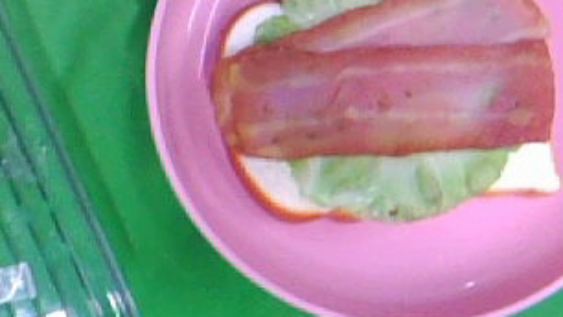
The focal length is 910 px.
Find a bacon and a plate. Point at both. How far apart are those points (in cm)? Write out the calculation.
Bacon: pixel (403, 98), depth ≈ 36.5 cm
Plate: pixel (477, 264), depth ≈ 38.6 cm
Offset across the image ≈ 7.7 cm
Depth offset = 38.6 − 36.5 = 2.1 cm
Total distance = √(offset across the image² + depth offset²) = √(7.7² + 2.1²) = 8.0 cm
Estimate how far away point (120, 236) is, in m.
0.389
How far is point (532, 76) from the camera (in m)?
0.363
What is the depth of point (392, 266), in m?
0.385
